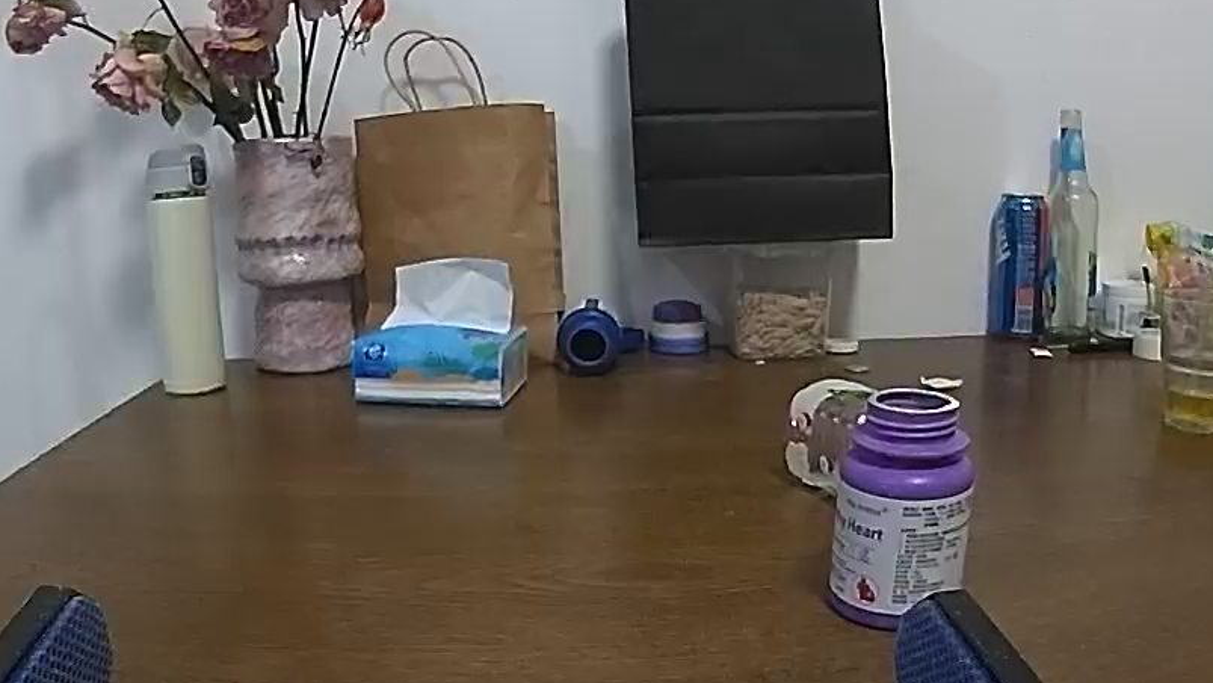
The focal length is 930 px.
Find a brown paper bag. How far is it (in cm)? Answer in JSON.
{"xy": [443, 177], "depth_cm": 94.1}
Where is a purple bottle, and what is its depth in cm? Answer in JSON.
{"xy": [904, 497], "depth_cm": 36.6}
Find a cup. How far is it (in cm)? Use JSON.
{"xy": [1206, 327], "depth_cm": 57.1}
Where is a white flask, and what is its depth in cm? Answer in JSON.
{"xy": [174, 177], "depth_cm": 82.0}
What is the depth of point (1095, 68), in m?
0.926
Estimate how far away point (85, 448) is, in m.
0.683
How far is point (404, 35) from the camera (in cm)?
96.9
